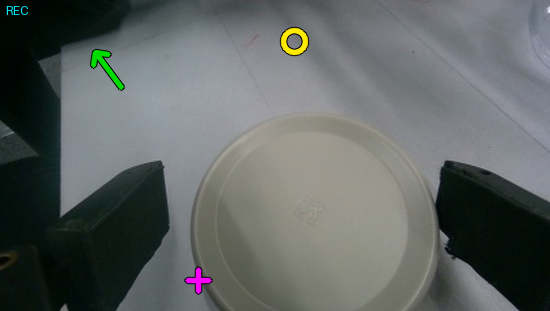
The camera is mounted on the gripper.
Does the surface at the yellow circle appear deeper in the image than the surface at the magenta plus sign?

Yes

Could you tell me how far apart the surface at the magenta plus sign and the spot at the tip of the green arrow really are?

16.2 cm

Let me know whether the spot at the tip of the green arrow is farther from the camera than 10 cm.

Yes

